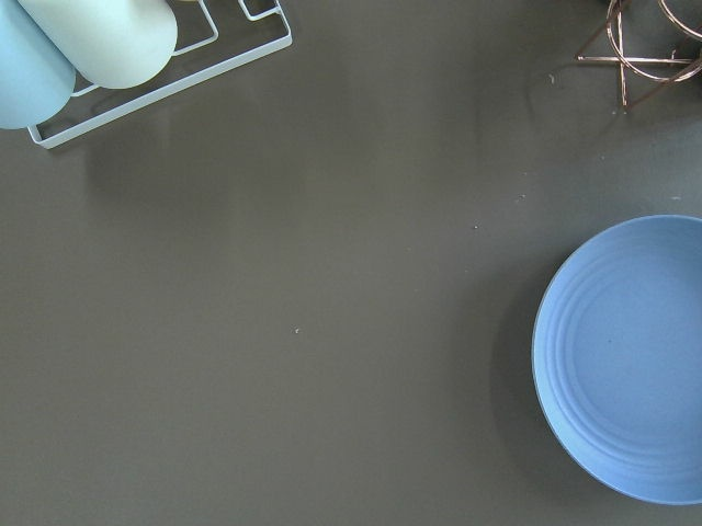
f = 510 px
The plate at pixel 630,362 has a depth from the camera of 42.0 cm.
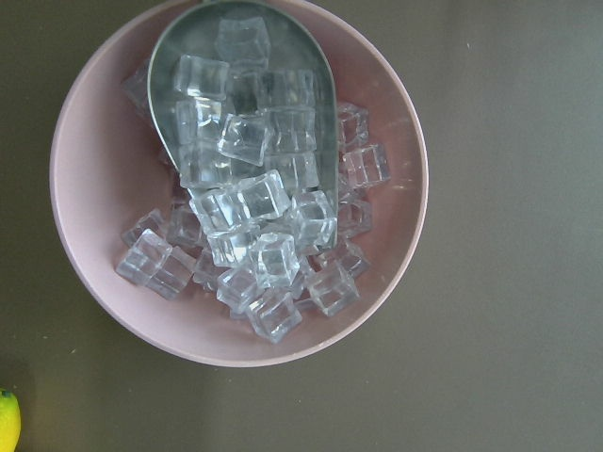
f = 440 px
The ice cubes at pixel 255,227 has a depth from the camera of 24.4 cm.
